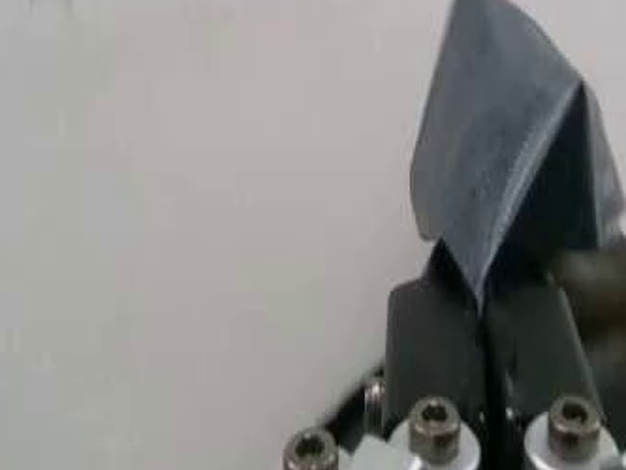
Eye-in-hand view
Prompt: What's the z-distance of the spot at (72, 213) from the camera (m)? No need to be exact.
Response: 0.41 m.

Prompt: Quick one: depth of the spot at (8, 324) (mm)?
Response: 406 mm.

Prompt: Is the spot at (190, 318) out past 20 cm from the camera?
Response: Yes.

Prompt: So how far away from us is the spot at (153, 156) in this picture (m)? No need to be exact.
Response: 0.42 m.

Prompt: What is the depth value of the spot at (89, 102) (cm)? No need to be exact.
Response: 41 cm.

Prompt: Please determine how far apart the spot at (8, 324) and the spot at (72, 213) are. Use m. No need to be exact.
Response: 0.06 m.

